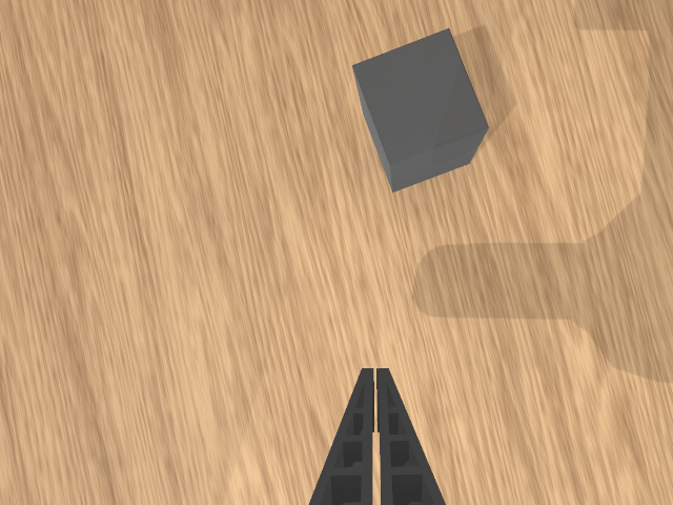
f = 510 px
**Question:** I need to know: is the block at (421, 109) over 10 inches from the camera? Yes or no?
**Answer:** no

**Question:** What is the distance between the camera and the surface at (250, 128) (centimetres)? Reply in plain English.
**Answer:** Relative to the camera, the surface at (250, 128) sits at a depth of 28.3 centimetres.

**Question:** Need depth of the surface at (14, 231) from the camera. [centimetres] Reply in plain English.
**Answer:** From where the picture was taken, the surface at (14, 231) is about 29.6 centimetres away.

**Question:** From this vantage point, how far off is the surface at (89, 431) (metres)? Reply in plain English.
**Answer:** The surface at (89, 431) sits 0.282 metres from the camera.

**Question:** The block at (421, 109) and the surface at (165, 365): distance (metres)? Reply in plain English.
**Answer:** The distance separating the block at (421, 109) and the surface at (165, 365) is roughly 0.188 metres.

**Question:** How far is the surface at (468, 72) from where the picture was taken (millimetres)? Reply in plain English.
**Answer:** The distance from the camera to the surface at (468, 72) is 269 millimetres.

